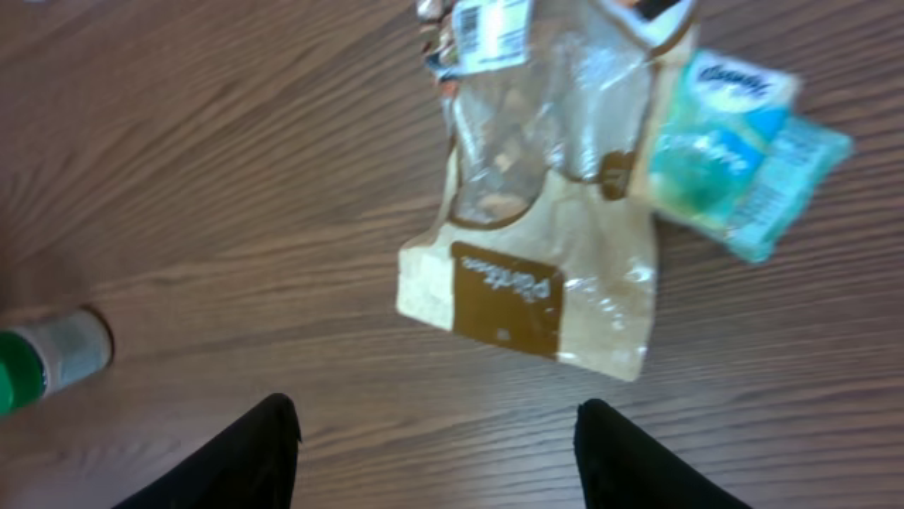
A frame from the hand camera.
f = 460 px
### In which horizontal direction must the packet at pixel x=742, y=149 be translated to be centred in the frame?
Left.

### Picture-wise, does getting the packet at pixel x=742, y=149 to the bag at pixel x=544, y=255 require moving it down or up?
Down.

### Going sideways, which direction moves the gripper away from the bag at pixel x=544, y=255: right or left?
Left.

